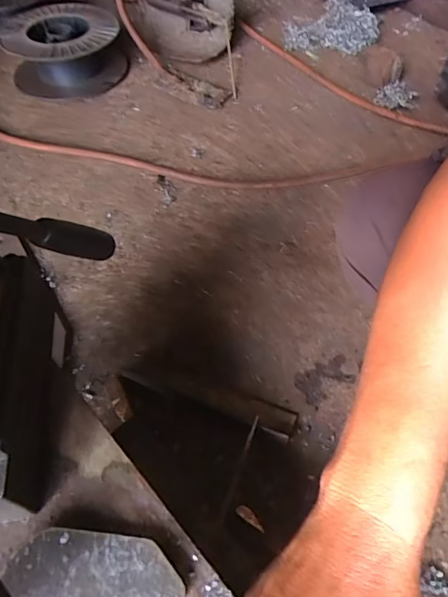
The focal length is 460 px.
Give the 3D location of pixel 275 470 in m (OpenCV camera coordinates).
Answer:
(0.064, 0.212, 0.578)

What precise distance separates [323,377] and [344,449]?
39.3 centimetres

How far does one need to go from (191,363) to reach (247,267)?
0.630ft

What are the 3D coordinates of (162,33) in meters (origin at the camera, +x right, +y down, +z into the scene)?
(-0.156, -0.675, 1.141)

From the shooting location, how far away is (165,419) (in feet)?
2.01

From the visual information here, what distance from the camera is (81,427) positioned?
419 mm

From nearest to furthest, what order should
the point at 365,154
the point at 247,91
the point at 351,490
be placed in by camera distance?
the point at 351,490 → the point at 365,154 → the point at 247,91

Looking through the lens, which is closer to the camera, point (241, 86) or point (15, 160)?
point (15, 160)

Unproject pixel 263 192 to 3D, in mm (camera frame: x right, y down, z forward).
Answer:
(75, -197, 846)

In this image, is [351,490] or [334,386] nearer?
[351,490]

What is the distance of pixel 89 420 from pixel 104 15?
3.237ft

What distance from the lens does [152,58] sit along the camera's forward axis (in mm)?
1040

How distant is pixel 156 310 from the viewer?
0.71 m

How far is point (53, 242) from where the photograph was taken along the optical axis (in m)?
0.30

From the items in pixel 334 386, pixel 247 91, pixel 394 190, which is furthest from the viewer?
pixel 247 91

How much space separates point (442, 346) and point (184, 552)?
253 millimetres

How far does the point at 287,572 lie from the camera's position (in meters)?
0.24

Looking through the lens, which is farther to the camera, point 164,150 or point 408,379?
point 164,150

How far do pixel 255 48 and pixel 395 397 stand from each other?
109.9 cm

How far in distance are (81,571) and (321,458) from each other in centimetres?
32.5

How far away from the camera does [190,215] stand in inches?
32.14

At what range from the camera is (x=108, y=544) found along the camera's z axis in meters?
0.36

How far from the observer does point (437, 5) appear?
3.777ft
